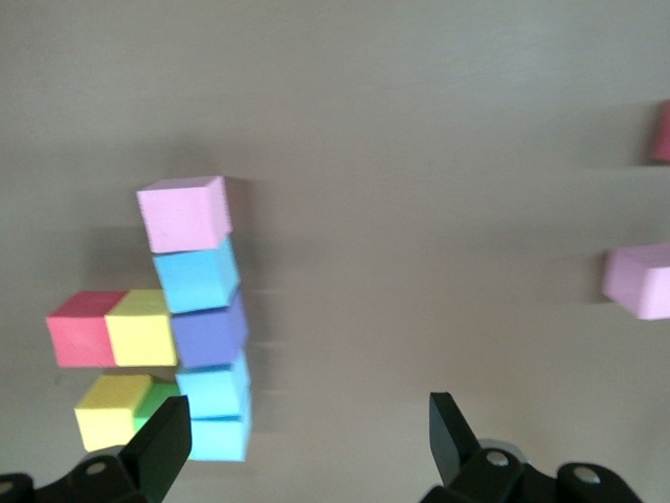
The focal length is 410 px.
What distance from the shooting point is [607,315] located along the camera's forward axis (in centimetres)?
49.6

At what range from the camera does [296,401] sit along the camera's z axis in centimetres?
52.7

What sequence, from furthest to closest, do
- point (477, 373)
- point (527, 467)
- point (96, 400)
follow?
1. point (477, 373)
2. point (96, 400)
3. point (527, 467)

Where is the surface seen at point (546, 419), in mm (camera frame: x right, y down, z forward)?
(288, 229, 552)

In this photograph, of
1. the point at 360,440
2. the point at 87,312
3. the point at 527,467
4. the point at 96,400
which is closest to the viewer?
the point at 527,467

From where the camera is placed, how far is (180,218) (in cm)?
37.2

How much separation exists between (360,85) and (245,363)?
1.140 feet

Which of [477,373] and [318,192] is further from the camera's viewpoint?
[477,373]

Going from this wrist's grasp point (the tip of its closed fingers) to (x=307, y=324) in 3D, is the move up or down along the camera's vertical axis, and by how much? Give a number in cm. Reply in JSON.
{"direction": "down", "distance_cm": 2.6}

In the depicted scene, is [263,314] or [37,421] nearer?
[263,314]

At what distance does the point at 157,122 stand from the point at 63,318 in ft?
0.725

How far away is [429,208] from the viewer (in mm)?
440

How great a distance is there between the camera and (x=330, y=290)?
1.548 ft

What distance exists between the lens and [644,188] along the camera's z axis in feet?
1.440

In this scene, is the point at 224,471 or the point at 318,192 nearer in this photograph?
the point at 318,192

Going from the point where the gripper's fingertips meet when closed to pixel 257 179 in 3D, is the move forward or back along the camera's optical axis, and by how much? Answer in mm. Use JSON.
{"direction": "forward", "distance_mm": 260}

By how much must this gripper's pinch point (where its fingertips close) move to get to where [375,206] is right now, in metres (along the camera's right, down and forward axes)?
(0.051, -0.110, 0.275)

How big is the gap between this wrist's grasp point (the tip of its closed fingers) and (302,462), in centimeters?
46.6

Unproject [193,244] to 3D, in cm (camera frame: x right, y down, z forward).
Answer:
(-13.6, -0.8, 38.2)

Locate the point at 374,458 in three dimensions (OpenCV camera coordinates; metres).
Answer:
(0.052, 0.289, 0.567)

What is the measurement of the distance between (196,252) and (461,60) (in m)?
0.315

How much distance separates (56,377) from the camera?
1.654 ft

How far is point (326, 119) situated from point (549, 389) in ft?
1.467

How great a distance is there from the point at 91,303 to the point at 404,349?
36.4 cm

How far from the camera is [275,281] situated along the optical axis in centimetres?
46.6

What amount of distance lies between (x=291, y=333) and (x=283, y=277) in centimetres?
7.5

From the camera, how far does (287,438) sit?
549mm
